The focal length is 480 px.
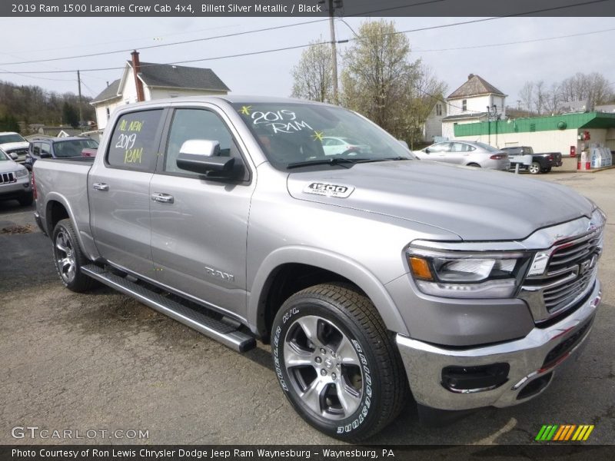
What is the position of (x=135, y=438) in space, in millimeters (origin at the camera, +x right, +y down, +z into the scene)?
(-981, 1187, 2736)

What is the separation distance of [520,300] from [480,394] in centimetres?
46

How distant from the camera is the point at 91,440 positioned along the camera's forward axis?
2727 mm

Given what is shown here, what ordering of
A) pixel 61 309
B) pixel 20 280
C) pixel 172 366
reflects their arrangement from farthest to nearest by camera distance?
pixel 20 280
pixel 61 309
pixel 172 366

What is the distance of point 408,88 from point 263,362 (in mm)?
36061

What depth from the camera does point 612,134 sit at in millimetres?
31016

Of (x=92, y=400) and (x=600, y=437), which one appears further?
(x=92, y=400)

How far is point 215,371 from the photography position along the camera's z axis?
11.4 ft

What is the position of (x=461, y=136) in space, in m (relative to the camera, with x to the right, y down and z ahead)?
(10.78, -6.58, 33.50)

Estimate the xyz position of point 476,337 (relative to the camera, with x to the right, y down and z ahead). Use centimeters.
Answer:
(73, 47, 208)

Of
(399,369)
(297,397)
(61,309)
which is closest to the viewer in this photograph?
(399,369)

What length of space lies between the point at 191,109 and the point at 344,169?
1.32 m

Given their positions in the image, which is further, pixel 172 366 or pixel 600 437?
pixel 172 366

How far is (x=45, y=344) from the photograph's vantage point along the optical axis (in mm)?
4008

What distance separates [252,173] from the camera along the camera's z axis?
295cm

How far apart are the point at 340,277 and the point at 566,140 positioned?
2951cm

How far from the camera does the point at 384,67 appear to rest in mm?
35812

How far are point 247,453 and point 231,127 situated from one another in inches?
77.8

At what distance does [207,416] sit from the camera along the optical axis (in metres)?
2.93

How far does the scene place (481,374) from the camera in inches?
84.0

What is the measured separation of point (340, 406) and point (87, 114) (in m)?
83.0

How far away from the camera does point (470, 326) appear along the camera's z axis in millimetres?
2066

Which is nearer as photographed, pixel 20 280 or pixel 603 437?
pixel 603 437
